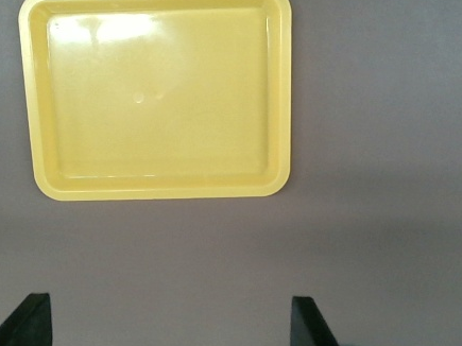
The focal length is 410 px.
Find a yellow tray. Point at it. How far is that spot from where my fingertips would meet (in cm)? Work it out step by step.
Where the fingertips would meet: pixel (175, 305), depth ≈ 16.4 cm
Yellow tray: pixel (158, 85), depth ≈ 54.2 cm
Ahead = object depth − fingertip depth = 54.2 − 16.4 = 37.8 cm
Right of the fingertips ≈ -4.7 cm
Down from the fingertips ≈ -15.2 cm
Straight-line distance = √(ahead² + right² + down²) = √(37.8² + (-4.7)² + (-15.2)²) = 41.0 cm
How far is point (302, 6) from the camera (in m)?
0.521
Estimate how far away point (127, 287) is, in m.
0.590
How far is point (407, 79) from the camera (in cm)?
53.4
